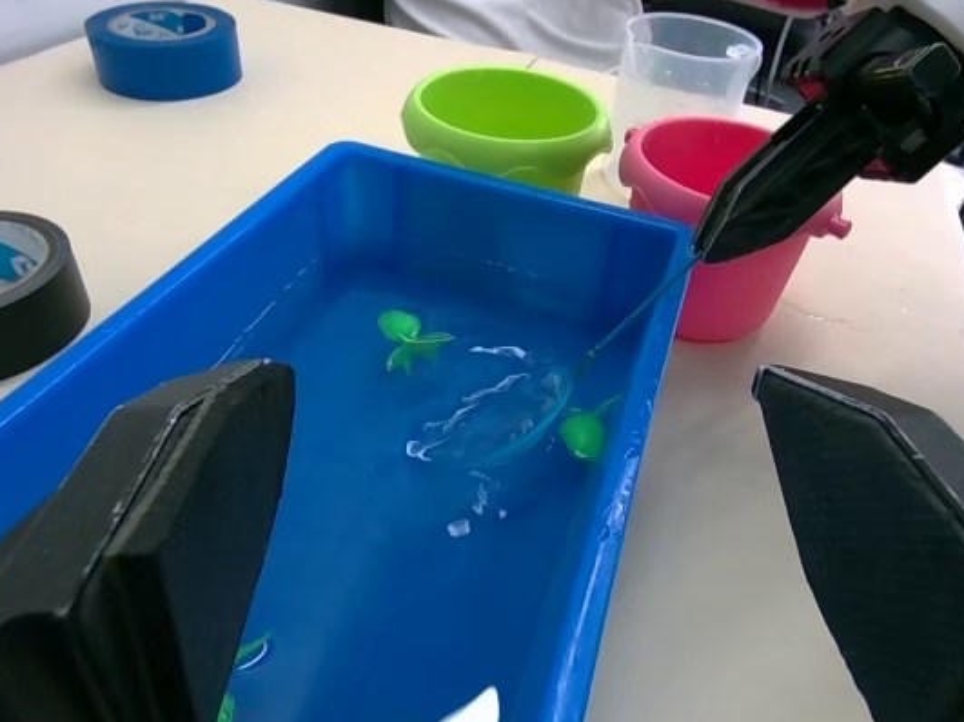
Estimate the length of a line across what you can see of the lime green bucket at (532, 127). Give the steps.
True size ≈ 10.9 cm
Edges: (409, 97), (608, 146)
Size in pixels = √((608 - 409)² + (146 - 97)²) = 205 px
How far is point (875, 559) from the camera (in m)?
0.07
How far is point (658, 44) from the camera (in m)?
0.52
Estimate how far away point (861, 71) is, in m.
0.24
